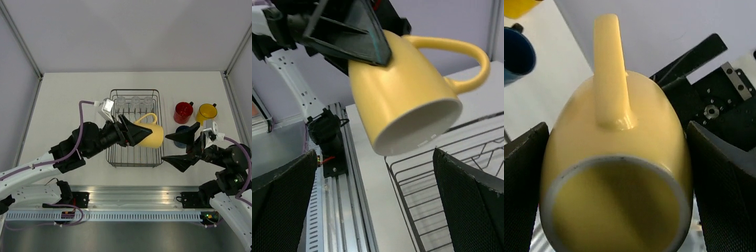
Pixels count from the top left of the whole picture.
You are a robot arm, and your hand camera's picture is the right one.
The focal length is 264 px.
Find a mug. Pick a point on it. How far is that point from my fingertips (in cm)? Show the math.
Where the fingertips would meet: pixel (616, 127), depth ≈ 14.9 cm
Mug: pixel (616, 161), depth ≈ 9.2 cm
Forward = object depth - fingertip depth = 9.2 - 14.9 = -5.7 cm
Right of the fingertips ≈ 0.0 cm
Down from the fingertips ≈ 0.5 cm
Distance = sqrt(forward^2 + right^2 + down^2) = sqrt((-5.7)^2 + 0.0^2 + 0.5^2) = 5.7 cm
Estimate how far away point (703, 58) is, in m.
0.256
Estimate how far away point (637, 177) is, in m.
0.094
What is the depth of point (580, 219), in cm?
10.1
